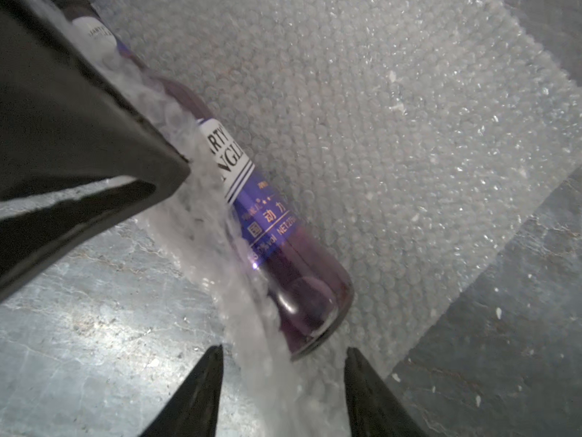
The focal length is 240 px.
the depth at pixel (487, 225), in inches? ~7.2 in
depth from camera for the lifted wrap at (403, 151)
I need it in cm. ~18.1 cm
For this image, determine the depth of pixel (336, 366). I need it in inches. ~6.1 in
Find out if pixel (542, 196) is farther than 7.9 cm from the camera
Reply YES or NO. YES
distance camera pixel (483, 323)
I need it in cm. ~17.4 cm
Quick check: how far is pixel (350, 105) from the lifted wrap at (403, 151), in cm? ~5.0 cm
